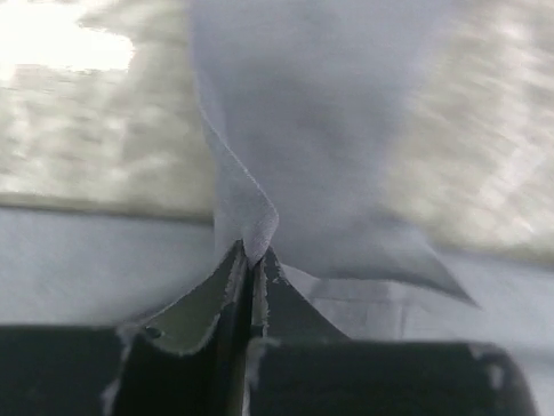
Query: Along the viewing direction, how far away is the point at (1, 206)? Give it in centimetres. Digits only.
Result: 17.6
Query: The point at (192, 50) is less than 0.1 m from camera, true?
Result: No.
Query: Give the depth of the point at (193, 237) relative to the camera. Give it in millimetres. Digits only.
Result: 204
